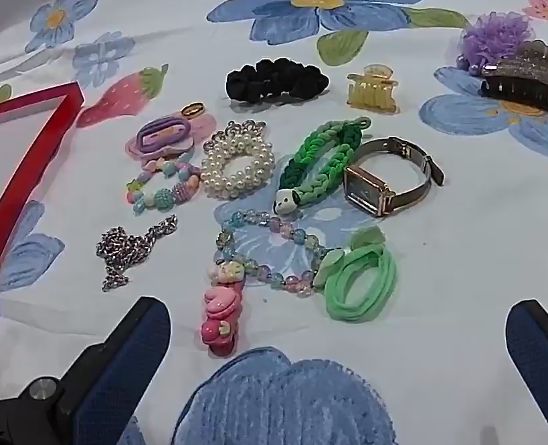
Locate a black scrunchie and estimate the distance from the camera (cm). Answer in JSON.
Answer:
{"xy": [275, 81], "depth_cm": 33.4}

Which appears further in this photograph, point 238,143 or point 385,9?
point 385,9

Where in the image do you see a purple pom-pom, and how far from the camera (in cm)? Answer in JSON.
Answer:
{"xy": [496, 35], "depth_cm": 31.2}

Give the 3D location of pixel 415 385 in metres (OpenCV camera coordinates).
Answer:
(0.059, 0.072, 0.162)

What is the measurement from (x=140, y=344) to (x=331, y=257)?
12.6 cm

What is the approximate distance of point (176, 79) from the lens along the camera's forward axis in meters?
0.416

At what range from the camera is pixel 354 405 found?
0.162 meters

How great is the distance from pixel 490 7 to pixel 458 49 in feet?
0.454

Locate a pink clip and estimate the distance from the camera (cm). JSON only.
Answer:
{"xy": [219, 316], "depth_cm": 20.3}

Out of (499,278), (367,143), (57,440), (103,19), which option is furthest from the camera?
(103,19)

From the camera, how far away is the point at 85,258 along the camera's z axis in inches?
10.55

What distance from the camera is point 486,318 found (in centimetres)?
17.5

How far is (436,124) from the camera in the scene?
28.4cm

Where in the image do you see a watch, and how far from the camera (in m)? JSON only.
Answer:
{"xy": [389, 183], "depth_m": 0.258}

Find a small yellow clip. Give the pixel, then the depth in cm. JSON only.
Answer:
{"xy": [373, 89], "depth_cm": 30.4}

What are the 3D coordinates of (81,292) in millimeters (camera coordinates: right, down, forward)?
(-125, 47, 244)

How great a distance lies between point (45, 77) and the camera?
520mm

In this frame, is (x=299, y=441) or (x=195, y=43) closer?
(x=299, y=441)

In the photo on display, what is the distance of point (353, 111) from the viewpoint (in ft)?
1.038

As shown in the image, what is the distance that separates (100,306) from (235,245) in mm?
93

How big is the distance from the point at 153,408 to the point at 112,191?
0.634 ft

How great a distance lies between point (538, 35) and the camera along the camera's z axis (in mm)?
359

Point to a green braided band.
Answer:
(318, 160)
